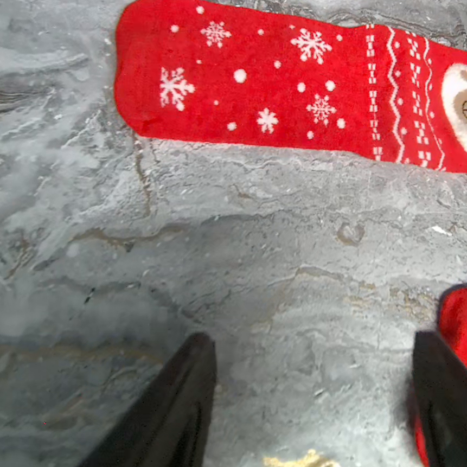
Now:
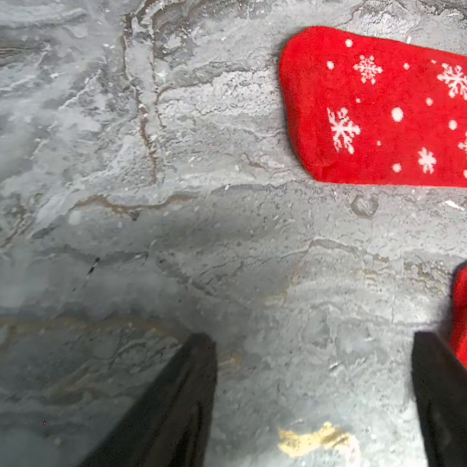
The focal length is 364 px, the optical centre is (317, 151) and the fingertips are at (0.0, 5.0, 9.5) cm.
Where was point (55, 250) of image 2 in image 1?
[53, 281]
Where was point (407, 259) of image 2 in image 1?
[393, 285]
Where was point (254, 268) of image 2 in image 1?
[241, 296]
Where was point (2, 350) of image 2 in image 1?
[3, 377]
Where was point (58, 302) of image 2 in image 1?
[55, 331]
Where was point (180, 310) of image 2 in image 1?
[170, 338]
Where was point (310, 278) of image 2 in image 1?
[296, 305]
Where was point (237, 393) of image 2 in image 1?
[223, 420]
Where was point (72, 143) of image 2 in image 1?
[72, 179]
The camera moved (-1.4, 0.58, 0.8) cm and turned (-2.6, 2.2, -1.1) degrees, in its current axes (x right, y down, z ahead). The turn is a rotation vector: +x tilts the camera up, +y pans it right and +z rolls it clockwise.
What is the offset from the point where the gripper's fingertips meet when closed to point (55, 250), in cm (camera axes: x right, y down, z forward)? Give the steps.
In image 1: (53, 281)
Lens distortion: small
Without the rotation = (53, 281) rotated by (2.6, -2.2, 1.1) degrees = (33, 261)
Shift in x = 33 - 55 = -22 px
Pixels from centre = 33 - 317 = -284 px
Depth = (focal length · move right - pixels from centre · move ahead) / shift = (364 · (-1.4) - (-284) · 0.8) / (-22) = (-509.6 - (-227.2)) / (-22) = -282.4 / (-22) = 12.8 cm
Right of the camera ≈ -9.2 cm
Down from the camera ≈ 3.3 cm
Offset = (right, down, depth) - fingertips = (-9.2, 3.3, 12.8) - (0.0, 5.0, 9.5) = (-9.2, -1.7, 3.3) cm
Would closing now pinch that exact spot? no
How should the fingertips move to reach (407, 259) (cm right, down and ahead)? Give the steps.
In image 1: (393, 285)
Lens distortion: small
Without the rotation = (393, 285) rotated by (2.6, -2.2, 1.1) degrees = (375, 267)
Shift in x = 375 - 407 = -32 px
Pixels from centre = 375 - 317 = 58 px
Depth = (focal length · move right - pixels from centre · move ahead) / shift = (364 · (-1.4) - 58 · 0.8) / (-32) = (-509.6 - 46.4) / (-32) = -556 / (-32) = 17.4 cm
Right of the camera ≈ 4.3 cm
Down from the camera ≈ 4.8 cm
Offset = (right, down, depth) - fingertips = (4.3, 4.8, 17.4) - (0.0, 5.0, 9.5) = (4.3, -0.2, 7.9) cm
Would closing now pinch that exact spot? no
